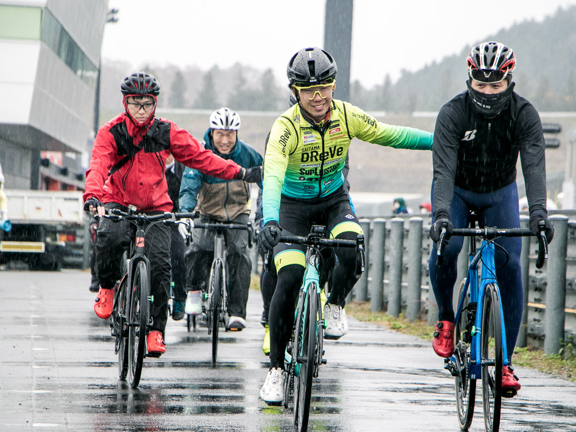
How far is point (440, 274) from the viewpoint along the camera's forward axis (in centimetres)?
1156

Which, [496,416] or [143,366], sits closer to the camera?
[496,416]

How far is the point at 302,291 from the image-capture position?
10851 millimetres

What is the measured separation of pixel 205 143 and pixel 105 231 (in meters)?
4.77

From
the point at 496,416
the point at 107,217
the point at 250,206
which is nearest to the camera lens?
the point at 496,416

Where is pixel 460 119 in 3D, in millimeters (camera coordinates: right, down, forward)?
(1018, -570, 11177)

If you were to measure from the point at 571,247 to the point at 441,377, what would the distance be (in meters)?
2.56

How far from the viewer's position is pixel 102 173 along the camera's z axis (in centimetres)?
1405

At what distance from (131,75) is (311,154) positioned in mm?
2785

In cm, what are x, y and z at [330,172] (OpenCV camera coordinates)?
(27, -28, 1210)

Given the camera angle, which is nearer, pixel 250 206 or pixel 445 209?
pixel 445 209

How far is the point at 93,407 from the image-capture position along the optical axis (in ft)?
38.7

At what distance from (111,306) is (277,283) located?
3.92 meters

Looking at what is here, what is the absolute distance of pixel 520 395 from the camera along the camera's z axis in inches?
553

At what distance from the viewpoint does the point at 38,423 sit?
10754mm

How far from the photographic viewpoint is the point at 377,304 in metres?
28.7

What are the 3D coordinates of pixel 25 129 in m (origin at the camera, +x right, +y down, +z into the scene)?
(-11.03, -3.61, 79.34)

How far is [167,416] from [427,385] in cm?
382

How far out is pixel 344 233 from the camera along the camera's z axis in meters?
11.6

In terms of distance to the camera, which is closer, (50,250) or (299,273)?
(299,273)

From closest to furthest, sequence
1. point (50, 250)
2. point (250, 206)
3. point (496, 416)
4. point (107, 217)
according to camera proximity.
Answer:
point (496, 416) → point (107, 217) → point (250, 206) → point (50, 250)

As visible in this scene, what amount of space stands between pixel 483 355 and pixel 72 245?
43.0m

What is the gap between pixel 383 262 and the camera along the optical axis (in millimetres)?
28606
